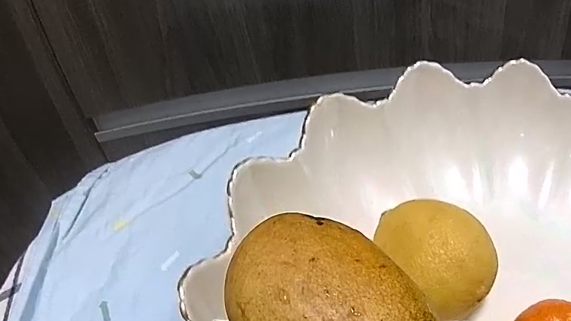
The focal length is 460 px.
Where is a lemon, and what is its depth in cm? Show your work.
Location: (440, 244)
Edges: (403, 203), (482, 299)
Apparent size = √((482 − 403)² + (299 − 203)²) = 124 px
Physical size ≈ 5.4 cm
Distance = focal length × physical size ÷ apparent size = 460 × 5.4 ÷ 124 = 20.0 cm
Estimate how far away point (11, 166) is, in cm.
49.3
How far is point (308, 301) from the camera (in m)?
0.10
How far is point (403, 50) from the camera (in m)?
0.44
